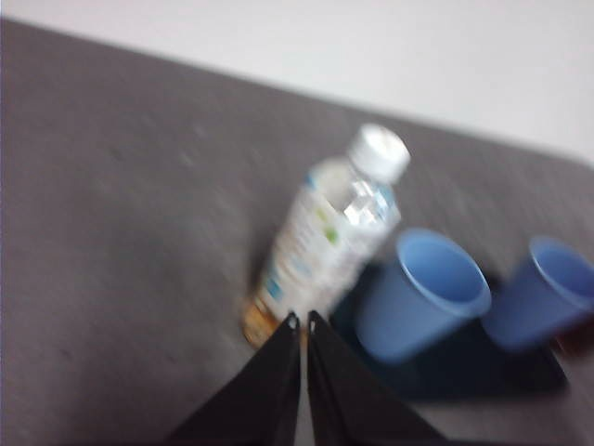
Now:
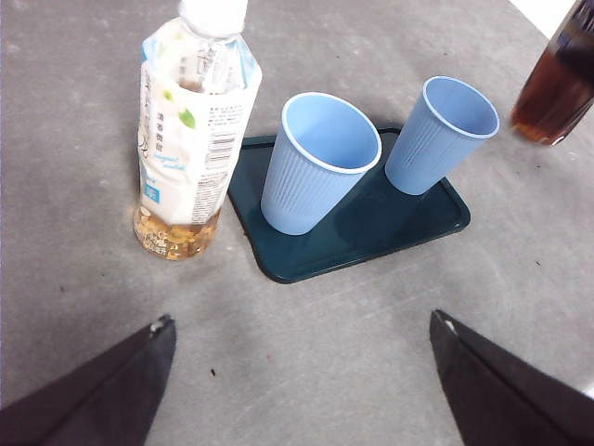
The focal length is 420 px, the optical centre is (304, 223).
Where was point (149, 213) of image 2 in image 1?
[264, 308]
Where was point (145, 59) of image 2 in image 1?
[306, 183]
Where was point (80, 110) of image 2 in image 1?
[222, 212]
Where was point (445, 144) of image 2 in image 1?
[550, 308]
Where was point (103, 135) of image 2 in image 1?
[235, 235]
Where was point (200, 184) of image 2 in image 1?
[320, 292]
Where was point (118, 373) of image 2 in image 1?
on the gripper
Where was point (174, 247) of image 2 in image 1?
hidden
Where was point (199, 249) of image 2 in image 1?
hidden
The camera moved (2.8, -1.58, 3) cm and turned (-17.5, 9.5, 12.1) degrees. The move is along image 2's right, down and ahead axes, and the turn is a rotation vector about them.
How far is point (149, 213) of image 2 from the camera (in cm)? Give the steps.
Match in image 1: (264, 308)
Lens distortion: small
Corrected for the turn = (264, 308) rotated by (17.5, -9.5, -12.1) degrees = (199, 194)
Parallax in x = 199 - 149 = 50 px
Pixels from centre = 199 - 304 = -105 px
Depth = (focal length * move right - pixels from centre * move ahead) / parallax = (420 * 2.8 - (-105) * 3) / 50 = (1176 - (-315)) / 50 = 1491 / 50 = 29.8 cm
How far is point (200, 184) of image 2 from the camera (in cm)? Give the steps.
Match in image 1: (320, 292)
Lens distortion: small
Corrected for the turn = (320, 292) rotated by (17.5, -9.5, -12.1) degrees = (251, 166)
Parallax in x = 251 - 200 = 51 px
Pixels from centre = 251 - 304 = -53 px
Depth = (focal length * move right - pixels from centre * move ahead) / parallax = (420 * 2.8 - (-53) * 3) / 51 = (1176 - (-159)) / 51 = 1335 / 51 = 26.2 cm
